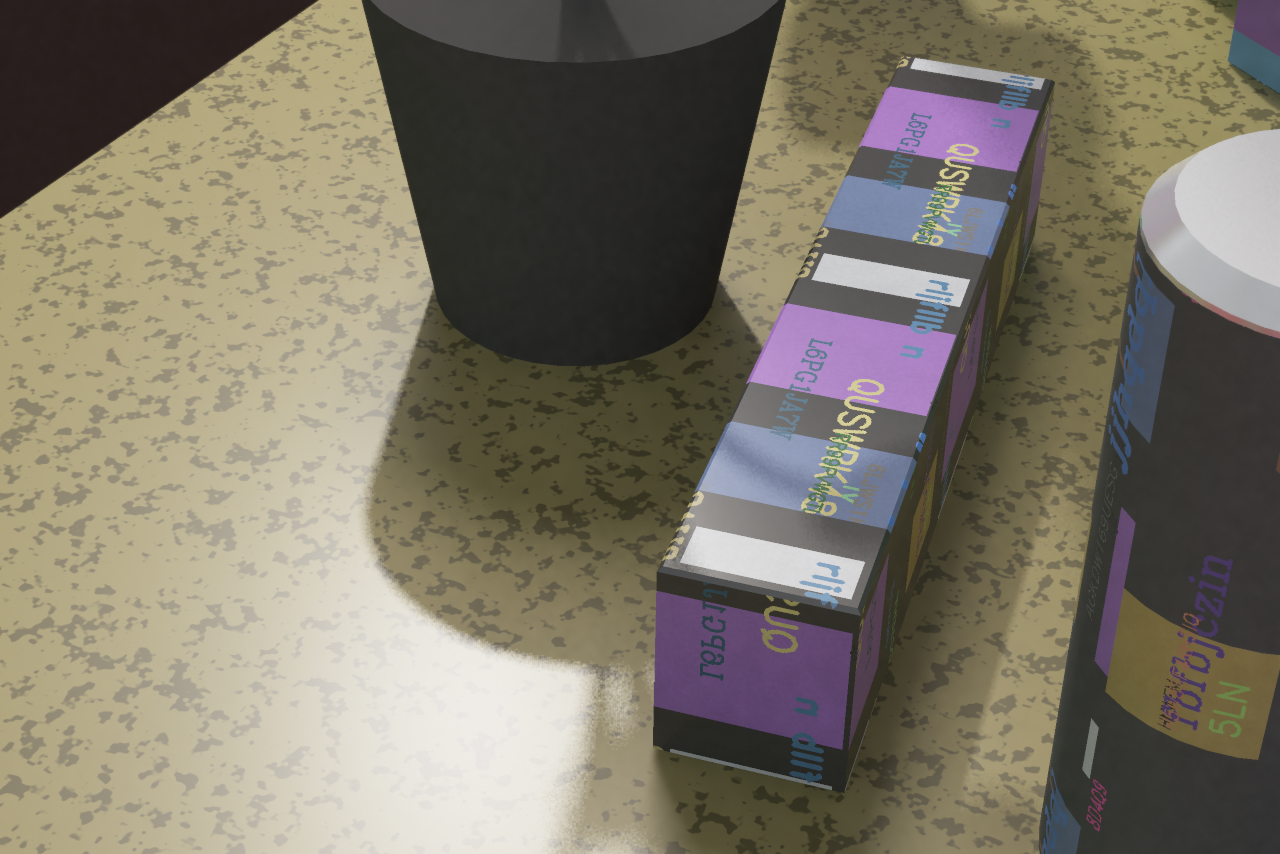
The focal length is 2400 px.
depth to the box @ (850, 433):
17.2in
line length the spot at (715, 606) to the box @ (850, 433):
1.9in
camera range to the spot at (680, 499):
19.3in
the spot at (670, 378) depth value:
20.6in
the spot at (670, 378)–the spot at (1271, 558) distance:
8.2in
